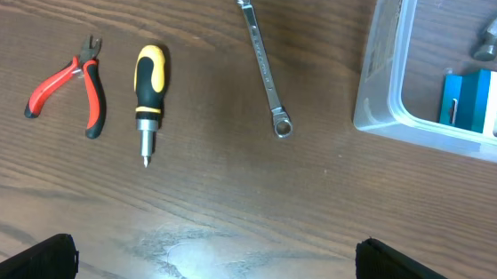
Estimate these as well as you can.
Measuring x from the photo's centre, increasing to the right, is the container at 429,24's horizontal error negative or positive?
positive
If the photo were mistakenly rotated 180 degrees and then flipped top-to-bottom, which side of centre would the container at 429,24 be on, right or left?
left
